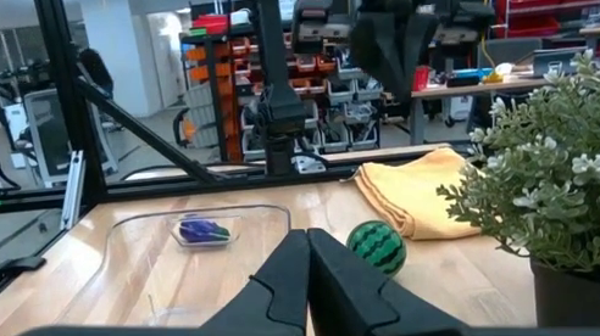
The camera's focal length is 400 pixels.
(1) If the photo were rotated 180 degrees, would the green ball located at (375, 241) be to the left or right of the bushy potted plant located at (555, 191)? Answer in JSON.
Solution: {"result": "right"}
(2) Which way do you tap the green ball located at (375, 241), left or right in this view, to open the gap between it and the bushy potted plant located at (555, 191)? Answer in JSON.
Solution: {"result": "left"}
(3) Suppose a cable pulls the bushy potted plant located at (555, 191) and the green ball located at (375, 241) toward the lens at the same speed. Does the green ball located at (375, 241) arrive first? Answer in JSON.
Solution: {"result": "no"}
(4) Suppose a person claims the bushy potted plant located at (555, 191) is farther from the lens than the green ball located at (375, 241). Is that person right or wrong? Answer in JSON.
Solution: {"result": "wrong"}
